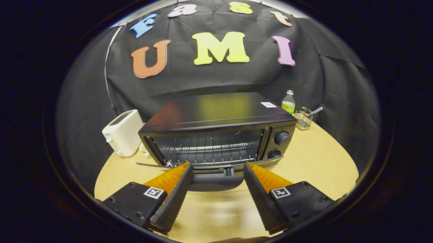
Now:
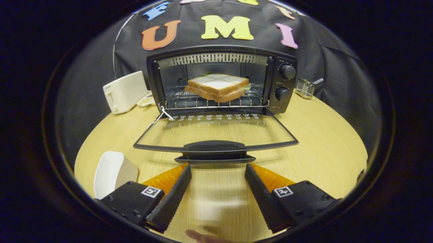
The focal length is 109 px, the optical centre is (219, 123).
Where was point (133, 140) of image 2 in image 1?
hidden
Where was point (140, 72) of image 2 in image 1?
[136, 111]
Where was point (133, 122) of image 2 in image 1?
[142, 171]
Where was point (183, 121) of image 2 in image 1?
hidden
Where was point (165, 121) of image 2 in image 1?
hidden
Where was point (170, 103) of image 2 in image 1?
[172, 159]
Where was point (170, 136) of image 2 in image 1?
hidden
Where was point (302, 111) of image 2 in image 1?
[297, 151]
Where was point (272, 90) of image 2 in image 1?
[266, 153]
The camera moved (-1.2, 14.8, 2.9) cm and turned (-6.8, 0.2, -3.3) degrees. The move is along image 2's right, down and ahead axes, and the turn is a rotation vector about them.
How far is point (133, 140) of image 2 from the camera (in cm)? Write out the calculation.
Same point in image 1: hidden, so can't triangulate
Estimated depth ≈ 19.9 cm
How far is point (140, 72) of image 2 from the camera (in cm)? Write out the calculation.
Same point in image 1: (136, 111)
Lens distortion: too large to triangulate
Estimated depth ≈ 35.7 cm
